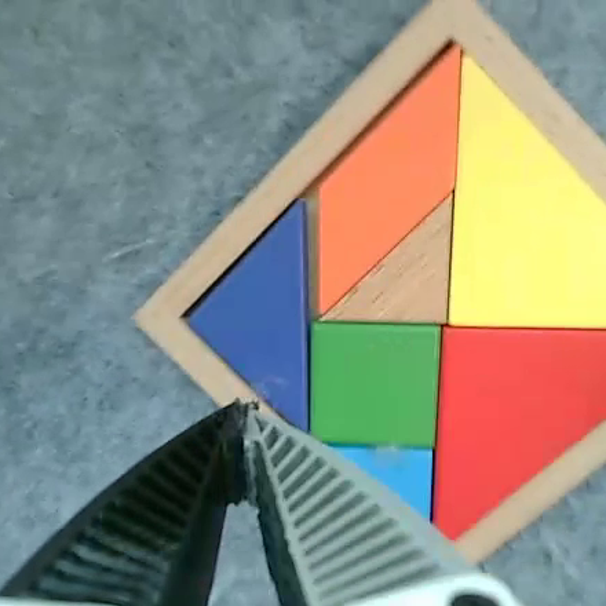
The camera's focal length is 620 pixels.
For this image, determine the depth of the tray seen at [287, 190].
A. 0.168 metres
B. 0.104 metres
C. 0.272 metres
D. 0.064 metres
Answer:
A. 0.168 metres
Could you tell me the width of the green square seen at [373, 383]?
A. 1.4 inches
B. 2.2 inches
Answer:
A. 1.4 inches
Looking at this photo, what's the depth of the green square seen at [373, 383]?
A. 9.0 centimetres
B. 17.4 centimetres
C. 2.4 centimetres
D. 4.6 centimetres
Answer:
B. 17.4 centimetres
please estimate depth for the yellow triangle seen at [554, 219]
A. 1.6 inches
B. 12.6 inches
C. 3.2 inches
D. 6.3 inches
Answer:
D. 6.3 inches
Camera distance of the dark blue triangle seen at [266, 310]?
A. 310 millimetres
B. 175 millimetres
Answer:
B. 175 millimetres
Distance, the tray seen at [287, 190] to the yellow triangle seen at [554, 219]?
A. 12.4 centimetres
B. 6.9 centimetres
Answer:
B. 6.9 centimetres
